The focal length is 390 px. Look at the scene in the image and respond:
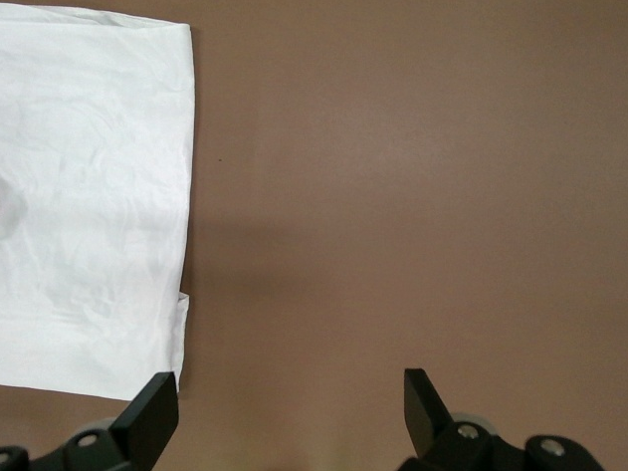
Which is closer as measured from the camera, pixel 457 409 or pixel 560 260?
pixel 560 260

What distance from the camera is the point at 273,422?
673 millimetres

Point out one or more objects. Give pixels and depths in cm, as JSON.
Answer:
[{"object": "cloth", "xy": [85, 196], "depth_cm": 61.1}]

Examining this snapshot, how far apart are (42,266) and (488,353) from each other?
74.7 centimetres

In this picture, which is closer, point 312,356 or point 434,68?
point 434,68

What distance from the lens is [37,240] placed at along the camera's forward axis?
61.4 centimetres

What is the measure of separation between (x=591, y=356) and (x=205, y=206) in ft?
2.256

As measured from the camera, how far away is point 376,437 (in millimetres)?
672

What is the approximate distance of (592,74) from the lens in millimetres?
573

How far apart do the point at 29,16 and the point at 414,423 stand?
0.758m

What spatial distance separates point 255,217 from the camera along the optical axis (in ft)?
2.034

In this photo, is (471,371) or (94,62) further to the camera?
(471,371)

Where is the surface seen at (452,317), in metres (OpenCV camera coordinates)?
(0.229, 0.135, 0.634)

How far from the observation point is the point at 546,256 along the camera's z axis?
61.5 cm

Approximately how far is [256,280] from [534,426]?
0.543 meters

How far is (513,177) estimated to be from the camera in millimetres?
598

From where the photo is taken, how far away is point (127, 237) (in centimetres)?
61.8

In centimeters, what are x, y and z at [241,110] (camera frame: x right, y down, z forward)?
(-11.2, -19.4, 59.6)
